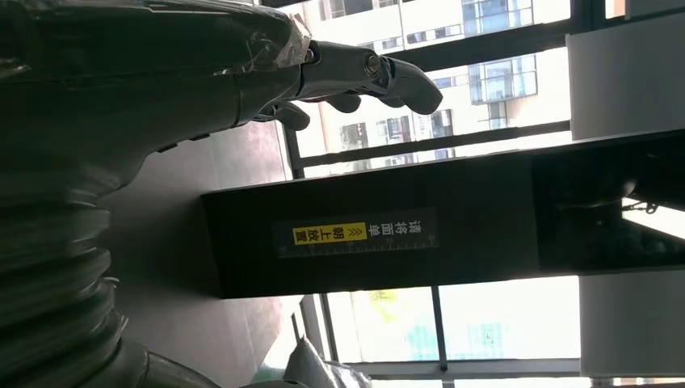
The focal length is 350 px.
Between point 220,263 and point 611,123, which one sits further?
point 611,123

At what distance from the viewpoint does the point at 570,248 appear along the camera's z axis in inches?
13.34

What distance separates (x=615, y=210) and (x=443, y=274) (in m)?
0.172

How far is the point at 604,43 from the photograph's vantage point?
1453 mm

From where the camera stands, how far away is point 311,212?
38.7cm

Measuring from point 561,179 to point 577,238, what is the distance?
0.199ft

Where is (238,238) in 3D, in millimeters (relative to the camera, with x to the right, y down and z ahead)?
(-122, 50, 405)

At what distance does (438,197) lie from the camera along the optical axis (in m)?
0.359

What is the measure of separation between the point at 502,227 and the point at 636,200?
4.77 inches

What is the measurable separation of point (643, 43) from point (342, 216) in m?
1.730

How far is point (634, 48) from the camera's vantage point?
1423mm

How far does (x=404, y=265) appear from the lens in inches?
14.82

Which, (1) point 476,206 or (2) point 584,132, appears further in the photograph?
(2) point 584,132

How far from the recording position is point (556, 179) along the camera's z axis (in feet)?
1.090

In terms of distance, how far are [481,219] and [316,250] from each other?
0.179 m

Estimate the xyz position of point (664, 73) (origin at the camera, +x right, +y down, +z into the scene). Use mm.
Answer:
(1299, -498, 1398)

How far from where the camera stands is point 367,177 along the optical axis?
371 mm

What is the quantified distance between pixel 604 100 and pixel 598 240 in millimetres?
1494

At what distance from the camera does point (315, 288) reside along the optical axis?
399mm

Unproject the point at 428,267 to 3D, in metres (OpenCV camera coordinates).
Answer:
(0.090, 0.077, 0.371)

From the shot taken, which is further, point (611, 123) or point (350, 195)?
point (611, 123)
